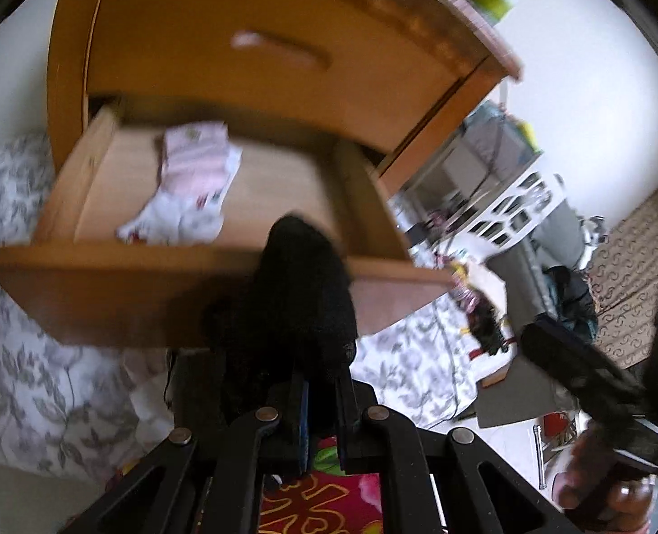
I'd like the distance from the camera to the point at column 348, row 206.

It's 0.378 meters away.

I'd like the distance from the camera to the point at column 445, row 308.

It's 0.685 meters away.

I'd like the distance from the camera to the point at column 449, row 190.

It's 0.946 meters away.

